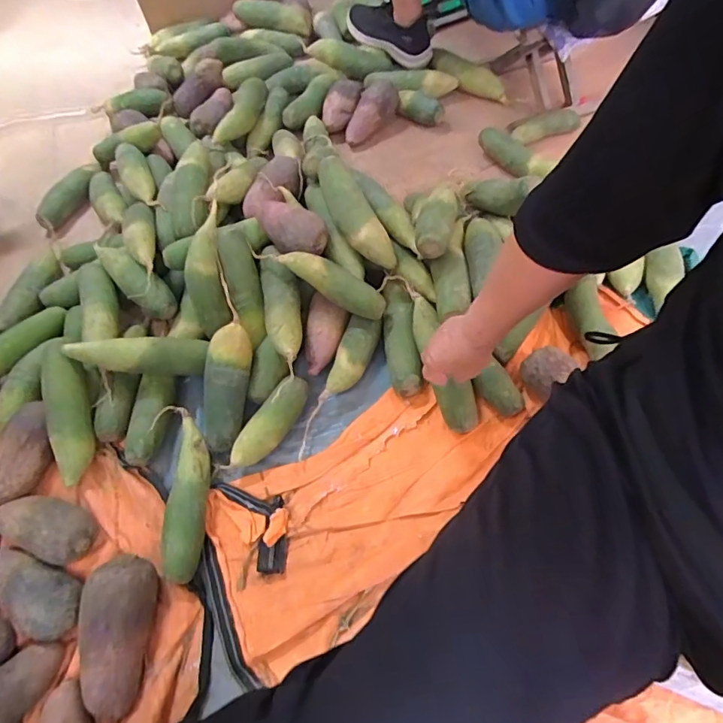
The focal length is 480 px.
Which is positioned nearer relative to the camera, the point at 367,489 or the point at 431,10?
the point at 367,489

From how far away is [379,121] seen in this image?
1.060 meters

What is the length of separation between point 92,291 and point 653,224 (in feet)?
2.605

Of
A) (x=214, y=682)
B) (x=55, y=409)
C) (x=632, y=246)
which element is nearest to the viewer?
(x=632, y=246)

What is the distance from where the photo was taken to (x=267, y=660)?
56.8 cm

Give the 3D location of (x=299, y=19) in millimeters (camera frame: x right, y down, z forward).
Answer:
(-166, -915, 1282)

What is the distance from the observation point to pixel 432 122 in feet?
3.625

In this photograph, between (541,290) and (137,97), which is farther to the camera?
(137,97)

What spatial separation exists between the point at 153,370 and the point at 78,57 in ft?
3.774

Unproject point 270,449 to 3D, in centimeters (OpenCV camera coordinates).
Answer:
(-13.4, 13.0, 70.9)

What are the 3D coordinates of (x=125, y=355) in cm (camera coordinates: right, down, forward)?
(-34.6, -0.9, 70.3)

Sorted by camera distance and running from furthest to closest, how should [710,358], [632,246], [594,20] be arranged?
1. [594,20]
2. [632,246]
3. [710,358]

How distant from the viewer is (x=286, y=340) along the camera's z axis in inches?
27.57

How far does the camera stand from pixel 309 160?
823 millimetres

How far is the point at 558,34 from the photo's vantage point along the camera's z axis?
35.48 inches

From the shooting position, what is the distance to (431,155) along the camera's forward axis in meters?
1.059

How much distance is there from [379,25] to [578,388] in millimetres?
1149

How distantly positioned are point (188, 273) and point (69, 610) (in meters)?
0.481

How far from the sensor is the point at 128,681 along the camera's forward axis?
1.825 ft

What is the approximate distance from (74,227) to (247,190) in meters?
0.422

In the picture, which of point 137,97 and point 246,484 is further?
point 137,97

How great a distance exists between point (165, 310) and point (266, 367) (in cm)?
19.6

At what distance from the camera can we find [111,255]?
0.832 meters
